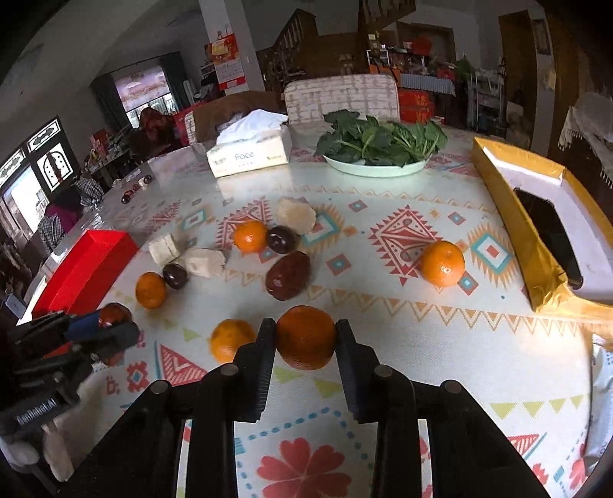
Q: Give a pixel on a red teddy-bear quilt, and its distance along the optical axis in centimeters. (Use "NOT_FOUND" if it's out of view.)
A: NOT_FOUND
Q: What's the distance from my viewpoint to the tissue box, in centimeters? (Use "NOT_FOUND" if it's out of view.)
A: 35.6 centimeters
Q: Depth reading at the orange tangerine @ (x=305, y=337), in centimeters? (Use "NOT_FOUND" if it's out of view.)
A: 10.4 centimeters
